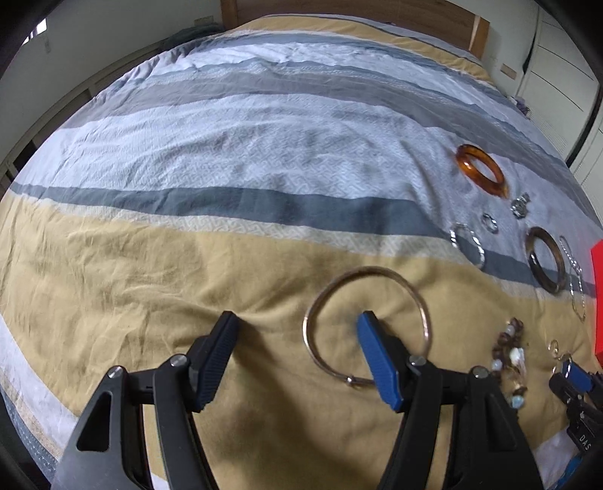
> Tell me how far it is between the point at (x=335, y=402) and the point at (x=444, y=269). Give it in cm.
10.2
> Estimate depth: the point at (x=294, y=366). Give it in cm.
10.2
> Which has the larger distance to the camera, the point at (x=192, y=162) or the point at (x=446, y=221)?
point at (x=192, y=162)
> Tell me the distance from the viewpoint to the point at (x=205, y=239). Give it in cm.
14.0
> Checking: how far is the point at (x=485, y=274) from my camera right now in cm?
13.1
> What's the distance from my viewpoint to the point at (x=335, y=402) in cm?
9.2
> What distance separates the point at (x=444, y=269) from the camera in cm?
12.6
